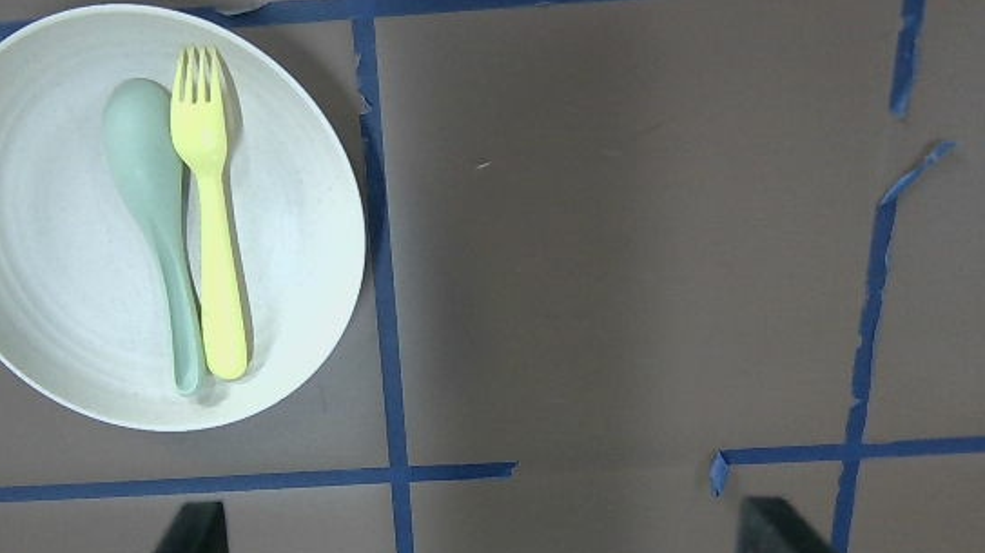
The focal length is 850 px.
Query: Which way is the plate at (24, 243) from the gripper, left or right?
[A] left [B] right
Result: [A] left
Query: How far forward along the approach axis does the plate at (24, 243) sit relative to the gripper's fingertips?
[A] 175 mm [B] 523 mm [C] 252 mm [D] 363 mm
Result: [C] 252 mm
